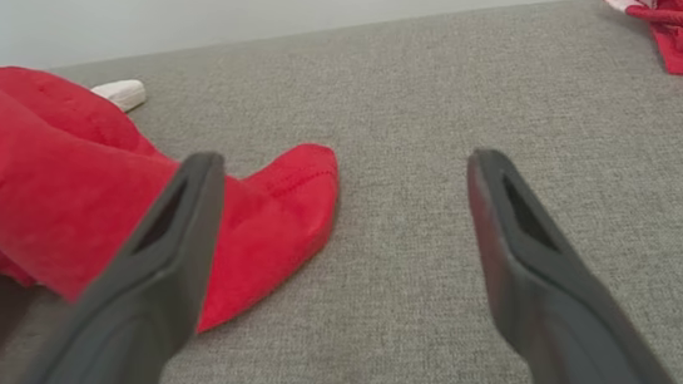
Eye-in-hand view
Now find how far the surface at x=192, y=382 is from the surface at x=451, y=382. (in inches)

3.0 inches

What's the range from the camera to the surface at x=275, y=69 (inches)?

13.9 inches

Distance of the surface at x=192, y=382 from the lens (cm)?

19.5 centimetres

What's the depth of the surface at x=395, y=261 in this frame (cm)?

21.5 centimetres

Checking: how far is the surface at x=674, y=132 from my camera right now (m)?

0.239 metres

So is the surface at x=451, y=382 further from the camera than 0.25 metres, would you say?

nope

